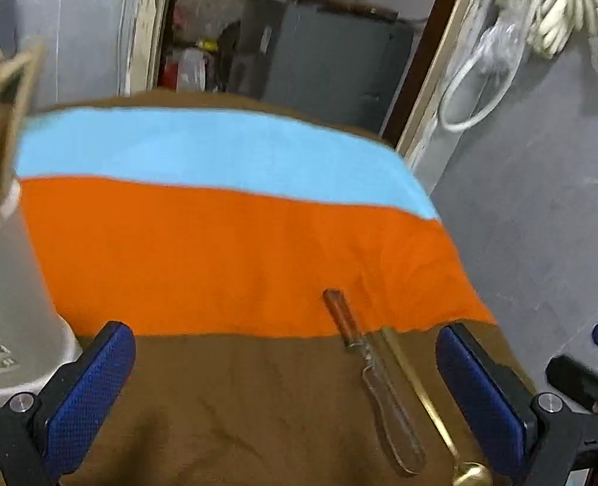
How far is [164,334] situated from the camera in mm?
219

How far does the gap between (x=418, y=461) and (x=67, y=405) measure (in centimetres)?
20.6

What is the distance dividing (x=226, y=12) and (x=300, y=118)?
162.5 centimetres

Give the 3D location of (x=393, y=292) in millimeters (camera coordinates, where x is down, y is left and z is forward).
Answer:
(44, -83, 313)

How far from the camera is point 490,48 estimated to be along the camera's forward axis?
619 mm

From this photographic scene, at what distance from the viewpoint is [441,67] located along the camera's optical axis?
0.796 m

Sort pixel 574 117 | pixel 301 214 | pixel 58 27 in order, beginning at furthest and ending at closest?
pixel 574 117 → pixel 58 27 → pixel 301 214

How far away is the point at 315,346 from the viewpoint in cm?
24.4

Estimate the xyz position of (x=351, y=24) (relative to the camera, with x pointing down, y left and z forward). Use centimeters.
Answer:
(-68.8, -17.2, 99.9)

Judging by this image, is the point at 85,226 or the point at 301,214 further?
the point at 301,214

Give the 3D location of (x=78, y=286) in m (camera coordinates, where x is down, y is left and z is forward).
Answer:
(0.032, 0.151, 0.218)

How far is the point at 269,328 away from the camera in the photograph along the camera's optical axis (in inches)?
9.68

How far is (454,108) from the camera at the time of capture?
838mm

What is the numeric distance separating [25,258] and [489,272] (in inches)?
36.62

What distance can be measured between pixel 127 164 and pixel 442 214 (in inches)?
35.46

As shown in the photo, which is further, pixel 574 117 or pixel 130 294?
pixel 574 117

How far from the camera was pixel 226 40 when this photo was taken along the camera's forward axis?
1.477 metres

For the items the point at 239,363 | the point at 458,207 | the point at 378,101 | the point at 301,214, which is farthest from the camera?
the point at 378,101

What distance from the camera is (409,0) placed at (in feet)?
3.710

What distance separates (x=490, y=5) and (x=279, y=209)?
0.795 m

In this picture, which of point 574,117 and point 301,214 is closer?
point 301,214

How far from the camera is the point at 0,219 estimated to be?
0.094 m

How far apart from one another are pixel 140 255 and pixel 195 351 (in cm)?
8.7
